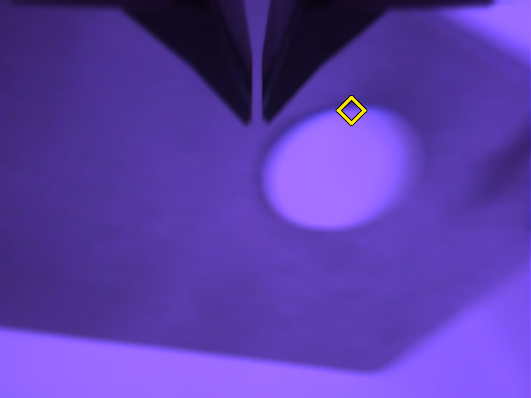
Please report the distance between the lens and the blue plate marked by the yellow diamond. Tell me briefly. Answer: Approximately 50.4 centimetres.
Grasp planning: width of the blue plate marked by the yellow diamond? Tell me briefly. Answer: Around 25.5 centimetres, I'd say.
